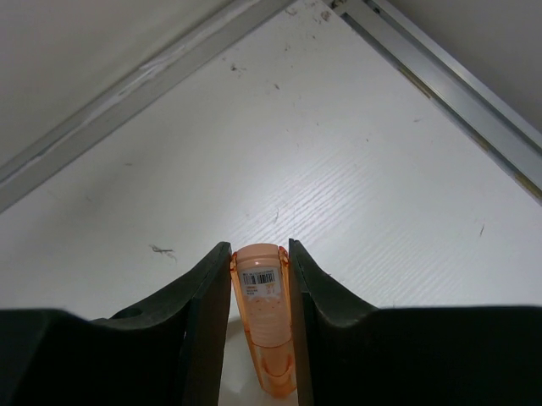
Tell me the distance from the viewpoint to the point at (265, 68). approximately 309 millimetres
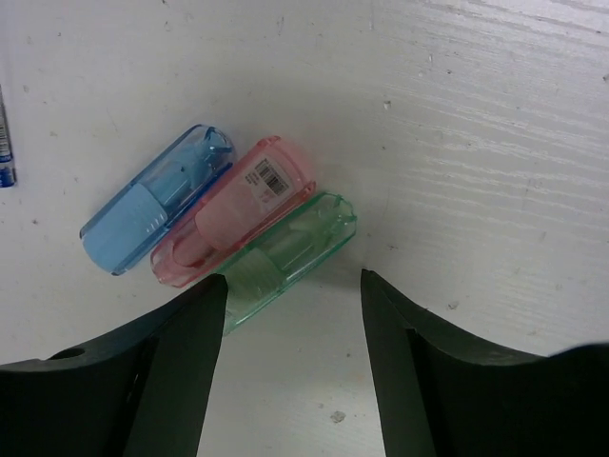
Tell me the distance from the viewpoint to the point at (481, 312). approximately 150 millimetres
